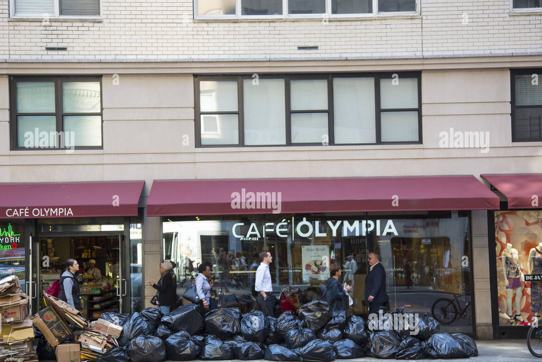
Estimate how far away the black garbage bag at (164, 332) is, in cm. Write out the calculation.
Opposite edges: (158, 324), (172, 334)
Actual size ≈ 30.6 cm
Size in pixels = √((172 − 158)² + (334 − 324)²) = 17 px
Focal length ≈ 580 px
Distance = focal length × actual size ÷ size in pixels = 580 × 30.6 ÷ 17 = 1044.0 cm
